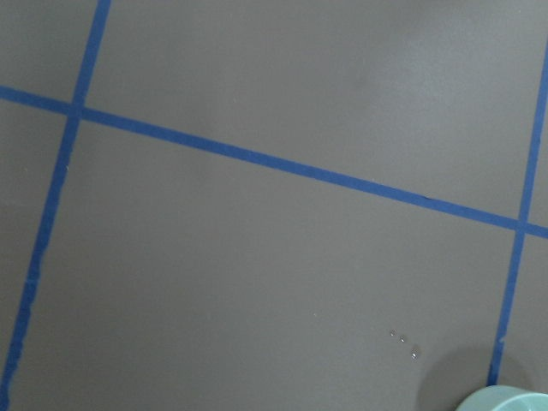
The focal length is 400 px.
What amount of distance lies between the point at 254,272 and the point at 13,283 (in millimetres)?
189

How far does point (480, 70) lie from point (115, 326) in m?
0.389

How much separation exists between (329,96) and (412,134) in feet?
0.269

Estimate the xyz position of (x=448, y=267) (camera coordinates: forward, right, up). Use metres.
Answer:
(0.355, 0.156, -0.054)

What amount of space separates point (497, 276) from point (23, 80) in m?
0.437

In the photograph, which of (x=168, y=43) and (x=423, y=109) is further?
(x=423, y=109)

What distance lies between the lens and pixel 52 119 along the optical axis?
12.41 inches

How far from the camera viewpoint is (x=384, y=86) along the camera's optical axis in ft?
1.153

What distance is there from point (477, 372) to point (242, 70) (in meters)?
0.337

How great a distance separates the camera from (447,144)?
0.358 m

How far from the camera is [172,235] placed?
1.067 feet

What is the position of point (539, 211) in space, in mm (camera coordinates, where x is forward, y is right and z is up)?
(368, 246, -4)

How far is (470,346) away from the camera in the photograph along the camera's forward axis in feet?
1.166

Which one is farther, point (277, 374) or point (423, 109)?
point (423, 109)

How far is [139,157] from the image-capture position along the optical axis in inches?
12.73

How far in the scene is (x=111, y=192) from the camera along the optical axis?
1.050ft

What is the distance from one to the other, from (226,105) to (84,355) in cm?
23.2

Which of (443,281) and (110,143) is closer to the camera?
(110,143)

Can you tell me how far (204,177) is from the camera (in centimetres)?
33.0

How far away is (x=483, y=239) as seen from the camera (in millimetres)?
360

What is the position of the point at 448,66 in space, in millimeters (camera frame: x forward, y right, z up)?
(360, 158, 128)
